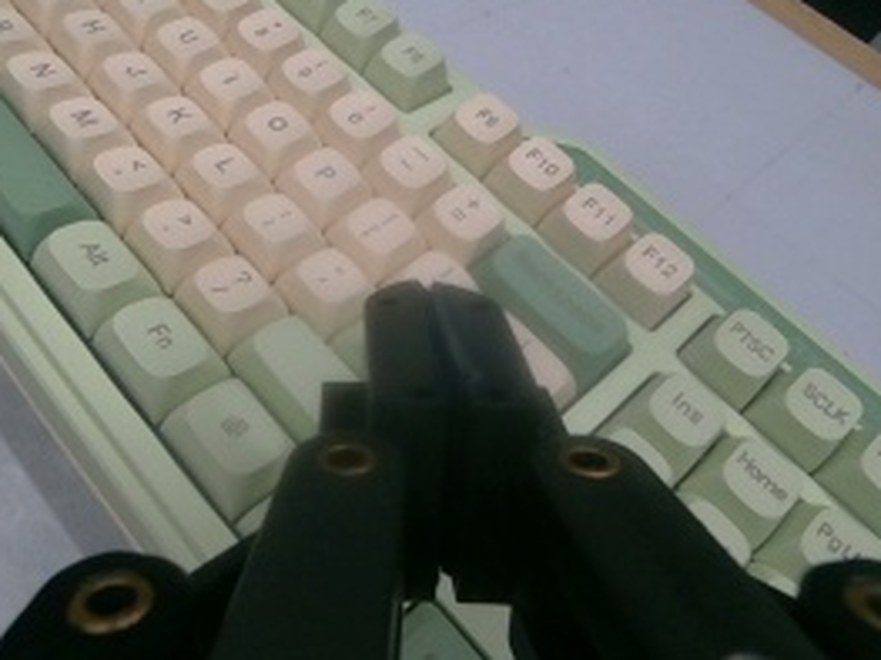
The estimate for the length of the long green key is 36 millimeters.
